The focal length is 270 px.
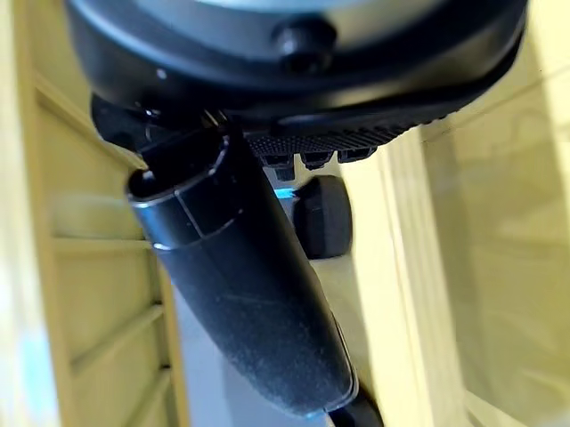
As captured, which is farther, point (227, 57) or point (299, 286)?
point (299, 286)

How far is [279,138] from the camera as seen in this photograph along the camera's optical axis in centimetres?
6.7

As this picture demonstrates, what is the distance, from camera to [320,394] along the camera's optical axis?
0.269 feet

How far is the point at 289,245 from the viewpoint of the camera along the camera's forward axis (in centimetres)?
6.8

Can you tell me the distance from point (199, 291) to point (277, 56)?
2.00 inches

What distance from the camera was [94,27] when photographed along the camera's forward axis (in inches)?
1.57

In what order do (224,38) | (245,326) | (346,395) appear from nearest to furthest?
(224,38) < (245,326) < (346,395)

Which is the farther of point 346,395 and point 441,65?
point 346,395

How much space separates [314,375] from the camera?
7.8 cm

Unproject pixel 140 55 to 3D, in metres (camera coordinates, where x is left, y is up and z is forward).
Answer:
(0.023, 0.027, 0.043)

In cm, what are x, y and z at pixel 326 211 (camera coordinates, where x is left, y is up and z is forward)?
(-5.9, 1.5, 37.2)

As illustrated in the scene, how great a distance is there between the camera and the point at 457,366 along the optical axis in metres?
0.29

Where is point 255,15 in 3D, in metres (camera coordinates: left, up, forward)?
(0.004, 0.031, 0.040)

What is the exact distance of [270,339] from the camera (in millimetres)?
71

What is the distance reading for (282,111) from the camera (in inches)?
2.15

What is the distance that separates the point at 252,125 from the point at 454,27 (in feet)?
0.13

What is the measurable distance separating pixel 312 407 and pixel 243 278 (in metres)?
0.05

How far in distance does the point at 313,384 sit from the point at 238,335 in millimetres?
30

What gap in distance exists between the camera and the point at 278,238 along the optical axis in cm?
6.5

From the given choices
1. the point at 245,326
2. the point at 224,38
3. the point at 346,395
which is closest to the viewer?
the point at 224,38

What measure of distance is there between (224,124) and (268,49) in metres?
0.02
